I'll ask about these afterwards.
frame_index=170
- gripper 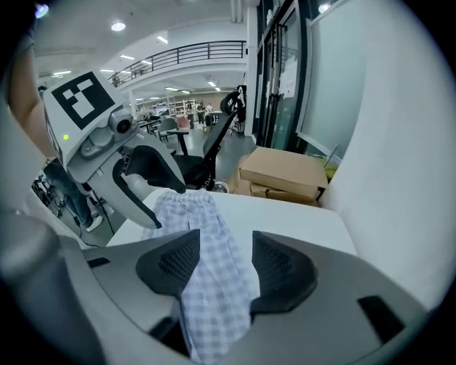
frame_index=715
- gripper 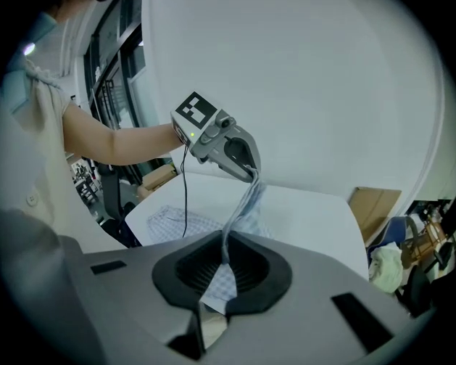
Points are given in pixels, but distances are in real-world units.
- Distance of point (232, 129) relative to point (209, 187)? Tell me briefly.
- Roughly 51.4 centimeters in a straight line.
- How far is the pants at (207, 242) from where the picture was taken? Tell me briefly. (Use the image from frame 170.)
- About 19.7 centimeters.
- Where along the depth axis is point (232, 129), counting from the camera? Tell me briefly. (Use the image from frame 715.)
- Depth: 20.6 centimeters.
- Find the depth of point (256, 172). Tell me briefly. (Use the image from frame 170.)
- Roughly 35.0 centimeters from the viewpoint.
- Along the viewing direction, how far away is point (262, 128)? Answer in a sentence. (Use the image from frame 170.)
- That's 230.5 centimeters.
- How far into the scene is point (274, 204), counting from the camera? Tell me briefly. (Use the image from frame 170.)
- 29.3 centimeters, roughly.
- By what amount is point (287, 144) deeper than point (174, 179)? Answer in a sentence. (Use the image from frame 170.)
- Depth difference is 96.6 centimeters.
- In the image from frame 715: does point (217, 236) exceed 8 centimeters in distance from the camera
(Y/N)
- Y
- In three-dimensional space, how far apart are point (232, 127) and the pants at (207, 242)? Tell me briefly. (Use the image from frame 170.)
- Just about 391.7 centimeters.
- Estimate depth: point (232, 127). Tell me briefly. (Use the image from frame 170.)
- Maybe 353.9 centimeters.
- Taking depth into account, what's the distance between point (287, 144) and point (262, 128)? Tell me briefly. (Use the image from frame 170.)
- ~144.1 centimeters
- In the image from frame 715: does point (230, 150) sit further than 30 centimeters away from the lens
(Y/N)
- N
